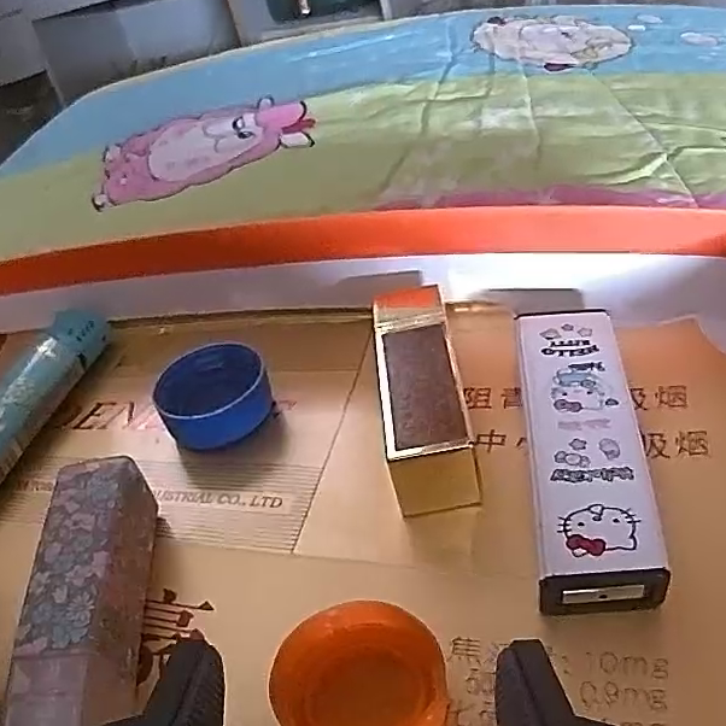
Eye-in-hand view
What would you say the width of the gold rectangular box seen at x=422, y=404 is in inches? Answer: around 0.7 inches
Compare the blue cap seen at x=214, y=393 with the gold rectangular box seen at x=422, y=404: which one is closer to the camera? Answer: the gold rectangular box
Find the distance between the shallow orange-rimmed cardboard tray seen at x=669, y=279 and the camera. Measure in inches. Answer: around 6.9 inches
